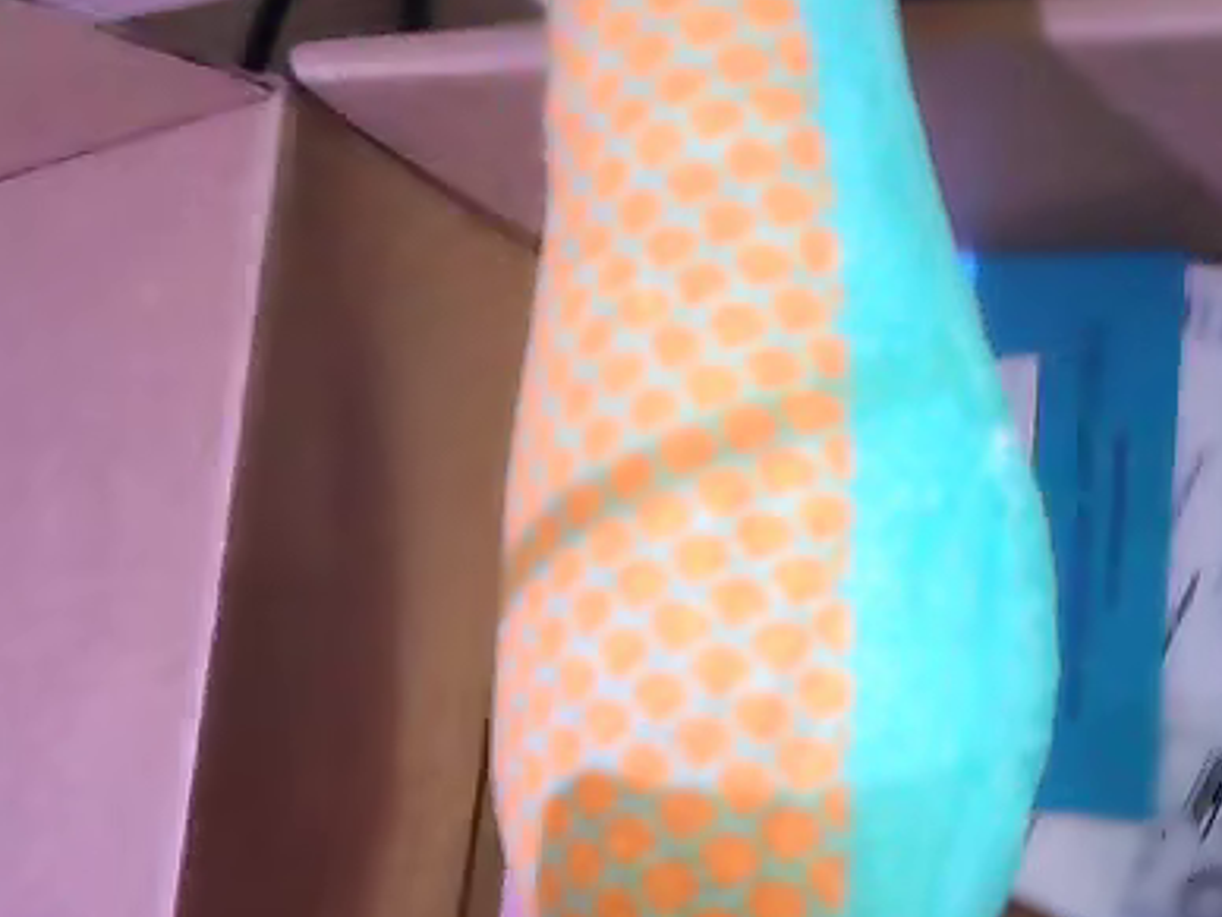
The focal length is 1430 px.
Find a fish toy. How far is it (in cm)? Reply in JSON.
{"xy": [763, 638], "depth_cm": 9.7}
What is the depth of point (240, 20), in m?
0.27
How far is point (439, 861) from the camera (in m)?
0.23
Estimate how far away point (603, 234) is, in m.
0.11
